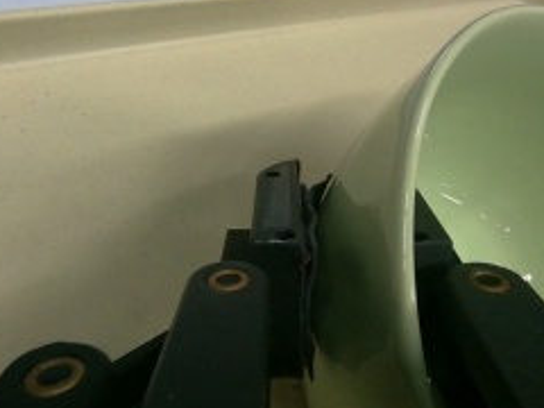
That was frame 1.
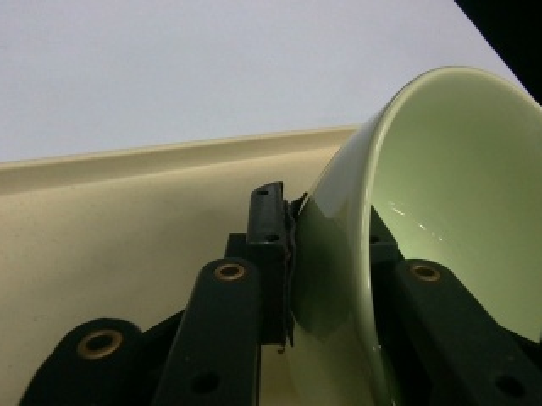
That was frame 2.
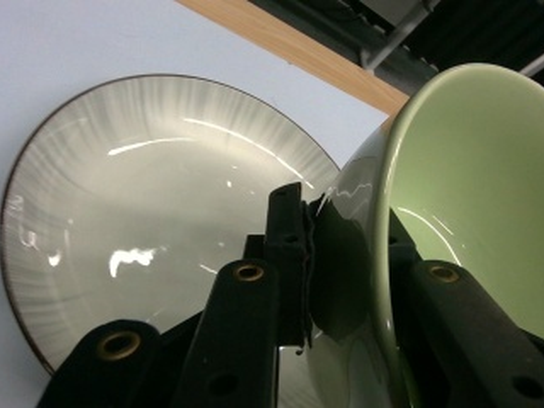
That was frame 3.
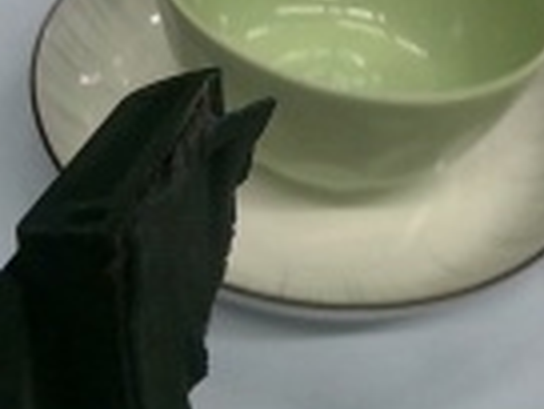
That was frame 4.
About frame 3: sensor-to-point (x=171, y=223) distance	18.9 centimetres
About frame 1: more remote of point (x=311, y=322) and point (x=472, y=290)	point (x=311, y=322)
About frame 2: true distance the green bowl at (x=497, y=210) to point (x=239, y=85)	16.1 centimetres
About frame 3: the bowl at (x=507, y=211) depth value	16.4 centimetres
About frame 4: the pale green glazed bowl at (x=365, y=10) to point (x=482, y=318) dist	11.9 centimetres
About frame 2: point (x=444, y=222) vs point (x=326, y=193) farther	point (x=444, y=222)
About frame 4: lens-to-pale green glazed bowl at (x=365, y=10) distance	30.8 centimetres
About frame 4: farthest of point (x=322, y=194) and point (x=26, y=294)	point (x=322, y=194)
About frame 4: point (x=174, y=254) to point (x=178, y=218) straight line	0.4 centimetres
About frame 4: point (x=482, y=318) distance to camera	25.9 centimetres
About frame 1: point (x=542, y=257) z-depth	17.5 centimetres
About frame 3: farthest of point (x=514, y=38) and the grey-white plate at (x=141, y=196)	point (x=514, y=38)
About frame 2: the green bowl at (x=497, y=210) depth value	16.5 centimetres
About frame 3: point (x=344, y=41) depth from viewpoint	179.7 centimetres
